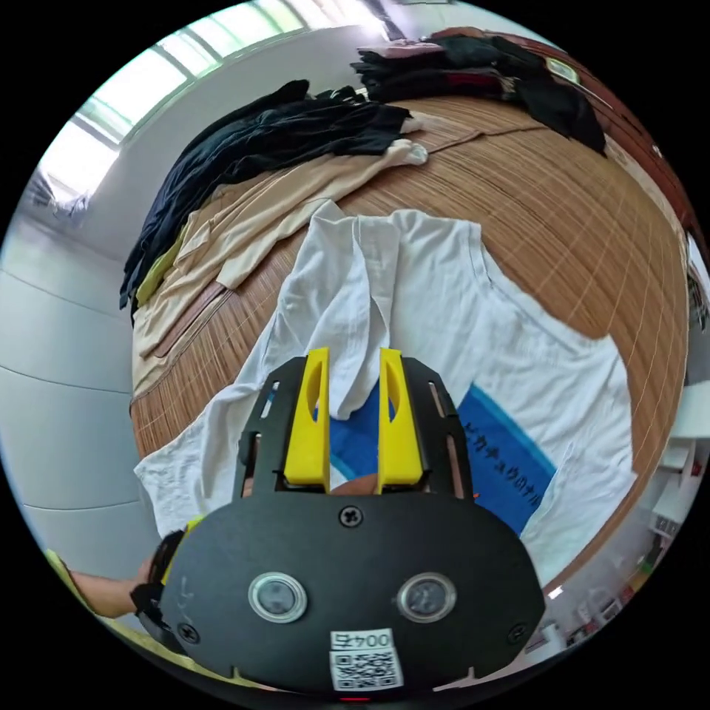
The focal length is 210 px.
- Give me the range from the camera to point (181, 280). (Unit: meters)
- 0.376 m
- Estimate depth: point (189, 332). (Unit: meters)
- 0.366 m
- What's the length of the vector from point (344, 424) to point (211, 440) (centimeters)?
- 24.2 cm
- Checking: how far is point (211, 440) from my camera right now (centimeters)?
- 28.5 cm
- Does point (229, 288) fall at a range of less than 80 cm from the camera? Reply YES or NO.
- YES
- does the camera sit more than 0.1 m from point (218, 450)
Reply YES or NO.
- YES
